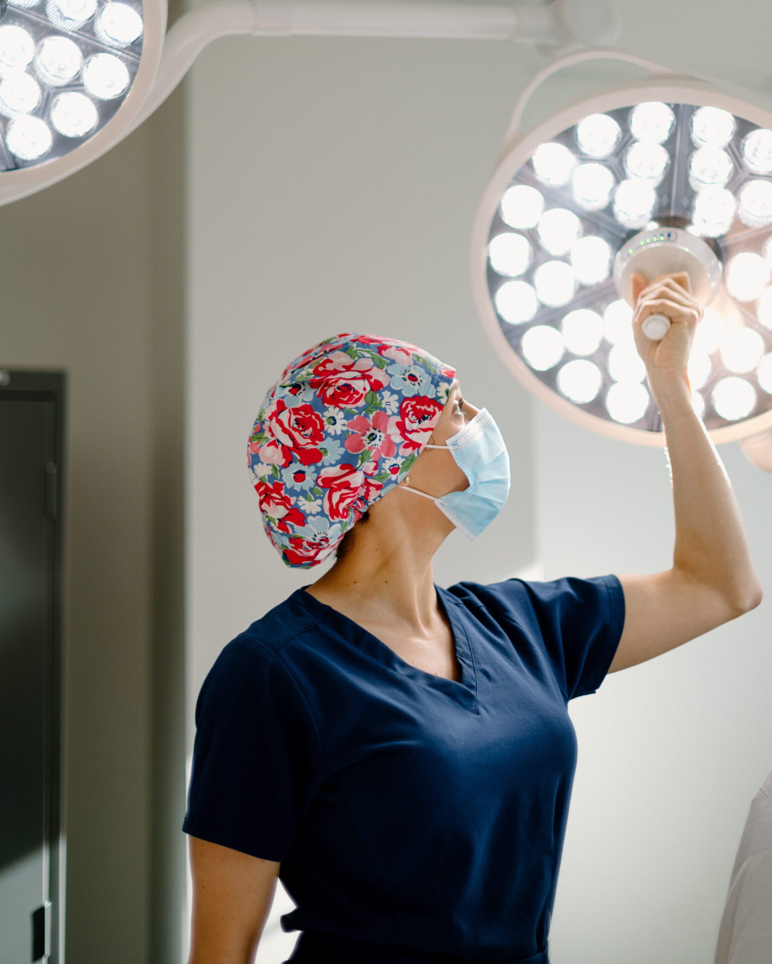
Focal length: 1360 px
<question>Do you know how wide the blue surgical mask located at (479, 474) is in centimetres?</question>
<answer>15 centimeters</answer>
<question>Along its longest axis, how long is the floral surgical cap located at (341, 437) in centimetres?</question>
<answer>26 centimeters</answer>
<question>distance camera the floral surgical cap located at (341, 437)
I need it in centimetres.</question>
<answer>146 centimeters</answer>
